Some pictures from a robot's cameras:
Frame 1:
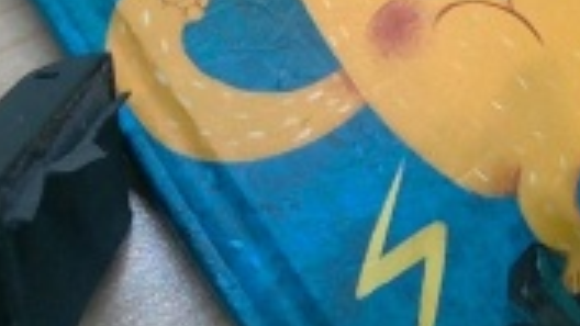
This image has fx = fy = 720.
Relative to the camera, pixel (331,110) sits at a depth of 11.0 centimeters.
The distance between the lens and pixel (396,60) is 11.5 centimeters.
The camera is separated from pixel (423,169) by 10.8 centimeters.
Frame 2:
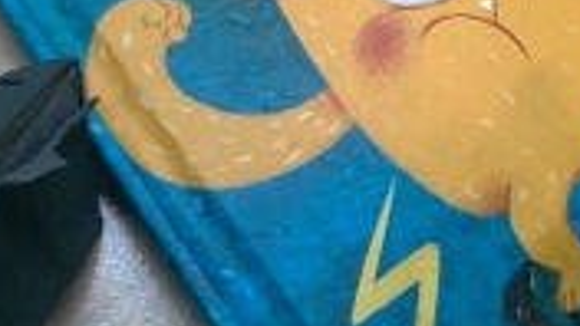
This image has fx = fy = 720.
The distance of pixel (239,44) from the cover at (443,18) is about 3.4 centimeters.
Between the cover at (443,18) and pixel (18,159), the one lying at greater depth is the cover at (443,18).
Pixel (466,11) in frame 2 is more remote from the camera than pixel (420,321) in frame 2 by 2.1 centimeters.
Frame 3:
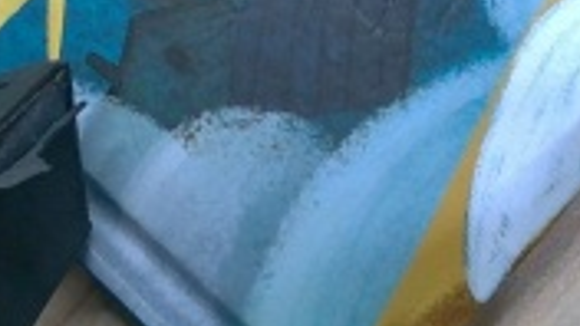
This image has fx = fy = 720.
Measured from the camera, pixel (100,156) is 11.1 centimeters away.
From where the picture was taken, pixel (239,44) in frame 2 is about 10.3 centimeters away.
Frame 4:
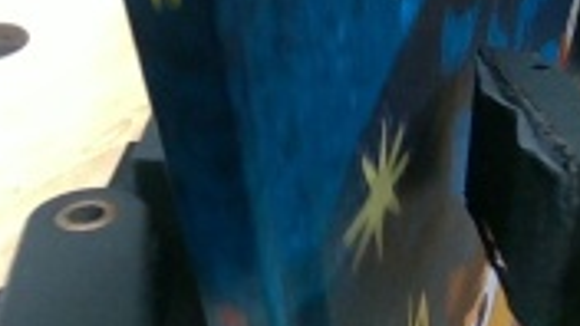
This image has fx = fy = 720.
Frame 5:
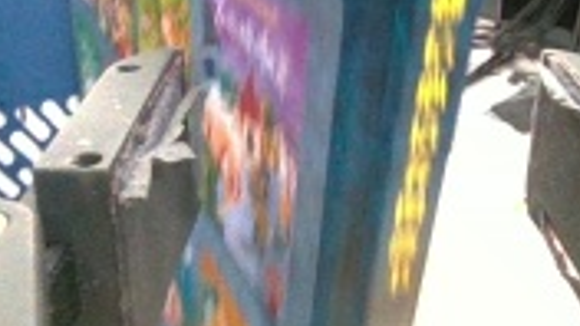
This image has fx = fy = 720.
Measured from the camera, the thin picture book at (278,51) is 9.4 centimeters away.
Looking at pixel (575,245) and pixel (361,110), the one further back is pixel (575,245).
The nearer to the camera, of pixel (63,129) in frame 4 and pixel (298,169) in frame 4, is pixel (298,169) in frame 4.
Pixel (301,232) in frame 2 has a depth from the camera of 9.4 centimeters.
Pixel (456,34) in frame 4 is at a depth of 10.0 centimeters.
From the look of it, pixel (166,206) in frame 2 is 9.3 centimeters from the camera.
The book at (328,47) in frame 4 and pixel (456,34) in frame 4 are 3.9 centimeters apart.
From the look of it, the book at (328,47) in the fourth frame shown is 6.8 centimeters from the camera.
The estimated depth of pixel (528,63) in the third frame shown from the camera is 10.3 centimeters.
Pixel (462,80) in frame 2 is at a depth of 10.6 centimeters.
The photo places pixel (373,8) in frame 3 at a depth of 10.6 centimeters.
